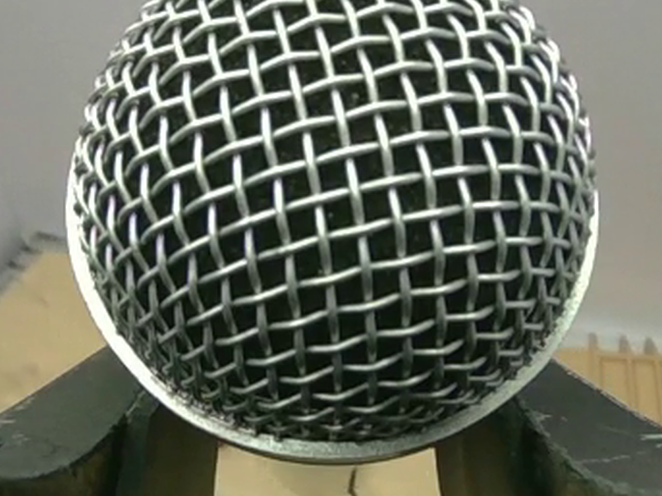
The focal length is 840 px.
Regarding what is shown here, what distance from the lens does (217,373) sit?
8.3 cm

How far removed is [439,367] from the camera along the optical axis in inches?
3.20

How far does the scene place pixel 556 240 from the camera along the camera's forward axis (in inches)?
3.41

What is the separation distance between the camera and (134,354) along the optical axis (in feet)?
0.297

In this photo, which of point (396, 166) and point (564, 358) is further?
point (564, 358)

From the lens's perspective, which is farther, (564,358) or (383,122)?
(564,358)

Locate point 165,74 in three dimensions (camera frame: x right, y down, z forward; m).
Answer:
(-0.017, -0.018, 0.085)

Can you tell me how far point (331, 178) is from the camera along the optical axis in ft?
0.256

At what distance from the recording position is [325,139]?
0.260ft

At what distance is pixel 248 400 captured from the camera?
8.6 cm

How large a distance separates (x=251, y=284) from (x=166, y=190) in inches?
0.53

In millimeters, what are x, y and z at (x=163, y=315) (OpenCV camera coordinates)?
(-17, 7, 84)

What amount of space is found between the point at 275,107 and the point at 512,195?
0.97 inches

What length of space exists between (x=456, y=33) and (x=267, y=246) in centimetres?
2.9

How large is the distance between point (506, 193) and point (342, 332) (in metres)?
0.021

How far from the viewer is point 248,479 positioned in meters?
0.035

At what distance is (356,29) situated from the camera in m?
0.083

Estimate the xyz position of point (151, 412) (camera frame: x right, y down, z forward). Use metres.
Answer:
(-0.019, 0.017, 0.089)

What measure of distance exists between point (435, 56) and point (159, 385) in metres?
0.044
